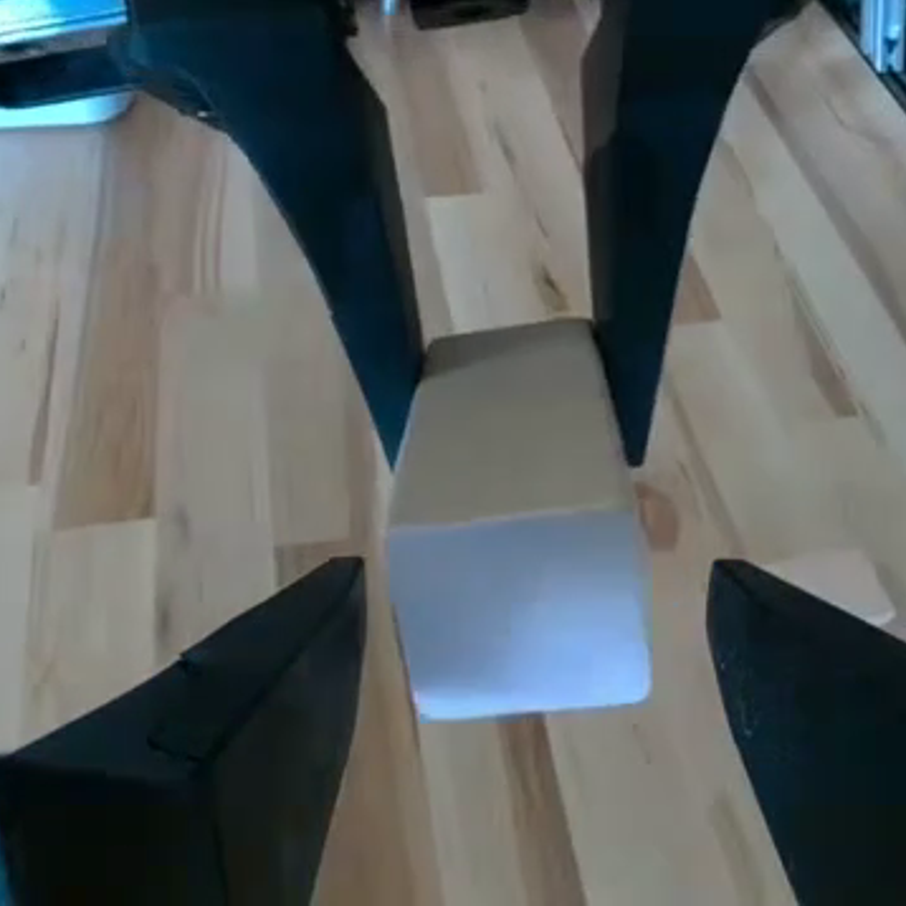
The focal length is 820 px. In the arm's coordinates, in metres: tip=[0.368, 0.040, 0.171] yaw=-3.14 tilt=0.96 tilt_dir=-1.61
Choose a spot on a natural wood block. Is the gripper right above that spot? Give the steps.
Natural wood block: pixel (512, 530)
Going straight down, the gripper lands at: (552, 600)
Error right in the picture ≈ -0.008 m
Error up in the picture ≈ -0.002 m
Picture right, in the arm's axes = (cos(yaw), sin(yaw)) = (cos(-3.14), sin(-3.14)) = (-1.000, -0.002)
Picture up, in the arm's axes = (-sin(yaw), cos(yaw)) = (0.002, -1.000)
Move = error right × picture right + error up × picture up = -0.008 × (-1.000, -0.002) + (-0.002) × (0.002, -1.000) = (0.008, 0.002) m
Target = tip + move = (0.368, 0.040) + (0.008, 0.002) = (0.376, 0.042) m
Distance to move = √(0.008² + 0.002²) = 0.008 m
Lined up (within 0.02 m)? 0.008 < 0.02, so yes
